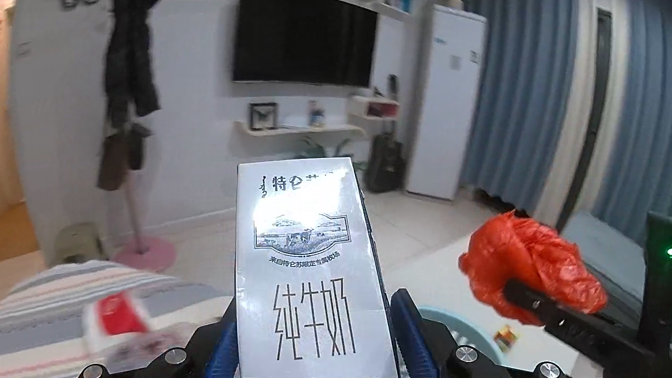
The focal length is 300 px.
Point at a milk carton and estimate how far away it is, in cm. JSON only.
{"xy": [318, 320], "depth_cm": 10.1}
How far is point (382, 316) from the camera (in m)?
0.10
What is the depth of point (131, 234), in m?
1.57
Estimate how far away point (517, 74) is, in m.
1.93
